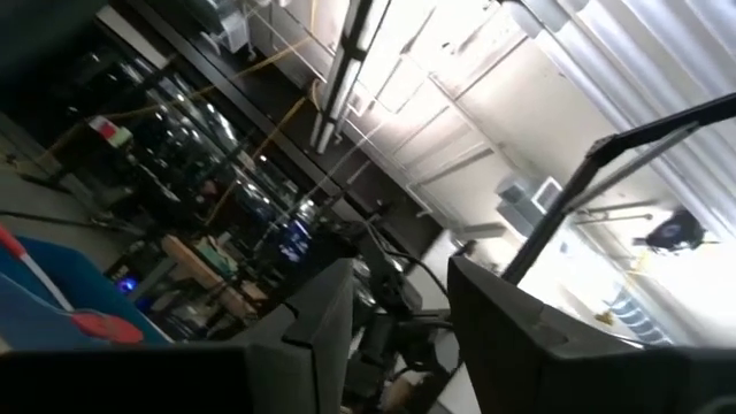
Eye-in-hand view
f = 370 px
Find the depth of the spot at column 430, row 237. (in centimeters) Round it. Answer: 569
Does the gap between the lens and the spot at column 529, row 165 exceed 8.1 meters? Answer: No
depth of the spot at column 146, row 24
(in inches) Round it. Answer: 179
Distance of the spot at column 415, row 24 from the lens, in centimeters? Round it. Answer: 294
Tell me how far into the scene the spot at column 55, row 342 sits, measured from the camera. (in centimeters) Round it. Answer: 44
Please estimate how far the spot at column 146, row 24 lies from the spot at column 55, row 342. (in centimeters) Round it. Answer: 535
